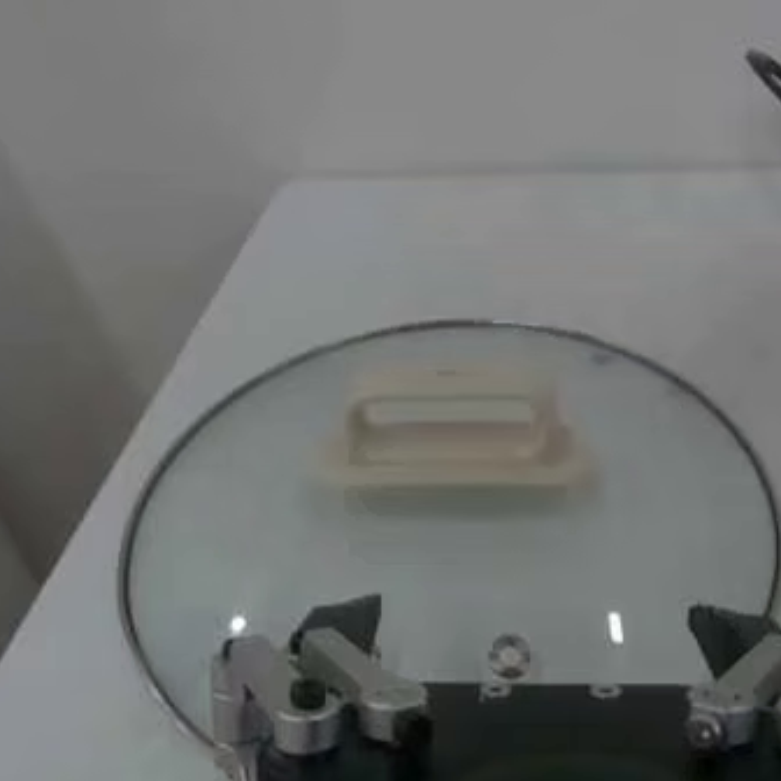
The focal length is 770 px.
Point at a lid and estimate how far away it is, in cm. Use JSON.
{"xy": [572, 563], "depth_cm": 29.9}
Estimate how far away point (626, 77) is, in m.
0.573
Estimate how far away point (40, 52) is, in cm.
54.6
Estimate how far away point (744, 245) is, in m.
0.508
